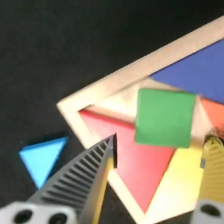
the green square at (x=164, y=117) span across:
3.4 cm
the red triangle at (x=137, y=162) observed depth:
14.6 cm
